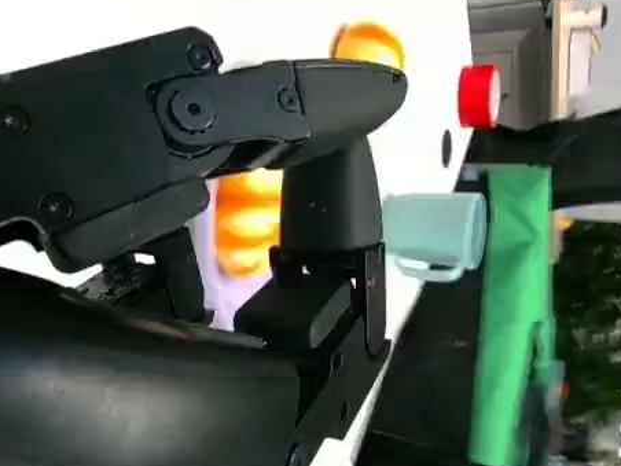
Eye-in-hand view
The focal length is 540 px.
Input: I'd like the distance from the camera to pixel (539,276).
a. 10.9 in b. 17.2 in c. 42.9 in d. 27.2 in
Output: c
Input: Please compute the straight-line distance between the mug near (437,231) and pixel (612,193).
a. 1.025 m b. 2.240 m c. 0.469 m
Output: a
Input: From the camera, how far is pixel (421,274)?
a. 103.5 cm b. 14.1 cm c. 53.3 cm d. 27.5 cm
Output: c
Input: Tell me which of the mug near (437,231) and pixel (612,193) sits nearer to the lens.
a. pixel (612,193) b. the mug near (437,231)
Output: b
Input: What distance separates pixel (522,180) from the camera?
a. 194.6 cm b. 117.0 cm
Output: b
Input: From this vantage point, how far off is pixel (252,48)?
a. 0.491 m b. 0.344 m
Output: b
